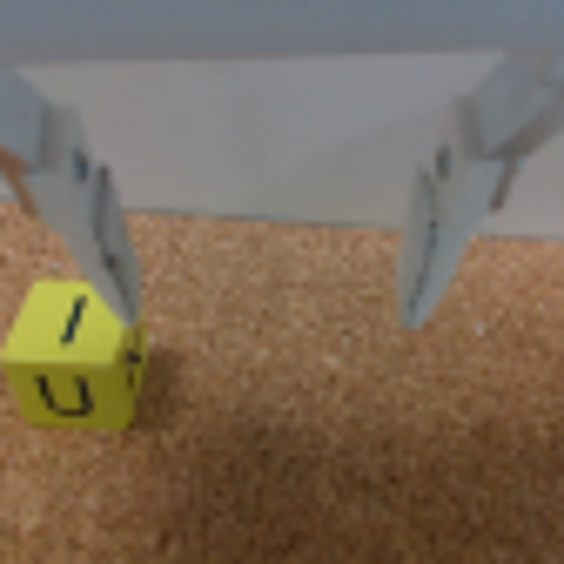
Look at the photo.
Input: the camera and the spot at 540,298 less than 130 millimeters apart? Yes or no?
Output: no
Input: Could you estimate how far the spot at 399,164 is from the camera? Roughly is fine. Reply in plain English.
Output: The camera sees the spot at 399,164 at a depth of 12 inches.
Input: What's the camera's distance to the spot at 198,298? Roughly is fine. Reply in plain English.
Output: In camera coordinates, the spot at 198,298 has a depth of 11 inches.
